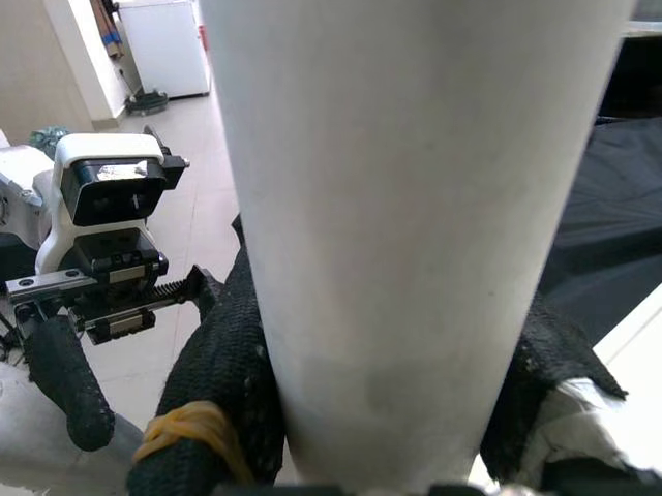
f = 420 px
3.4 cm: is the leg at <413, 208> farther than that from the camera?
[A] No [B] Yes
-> B
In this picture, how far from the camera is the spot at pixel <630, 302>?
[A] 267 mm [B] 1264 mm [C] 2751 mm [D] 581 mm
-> A
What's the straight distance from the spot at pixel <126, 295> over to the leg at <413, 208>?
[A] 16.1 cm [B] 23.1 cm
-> B
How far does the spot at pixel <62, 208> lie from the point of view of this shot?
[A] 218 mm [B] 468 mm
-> A
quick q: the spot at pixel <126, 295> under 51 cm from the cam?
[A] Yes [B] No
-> A
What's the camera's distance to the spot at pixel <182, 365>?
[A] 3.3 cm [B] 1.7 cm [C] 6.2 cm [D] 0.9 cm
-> C
